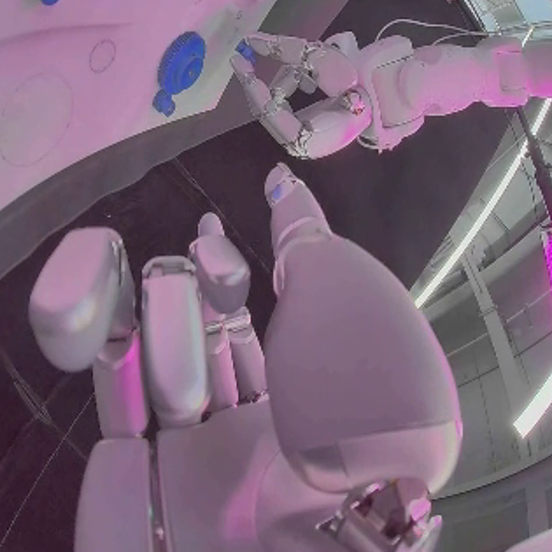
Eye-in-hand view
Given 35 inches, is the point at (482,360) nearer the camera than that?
no
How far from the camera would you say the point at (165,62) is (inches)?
7.2 inches
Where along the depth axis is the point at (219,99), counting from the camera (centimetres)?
37.3 centimetres
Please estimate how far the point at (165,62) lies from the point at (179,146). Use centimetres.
19.3 centimetres
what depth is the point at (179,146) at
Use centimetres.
36.6 centimetres
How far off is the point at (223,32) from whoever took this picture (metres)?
0.228 metres
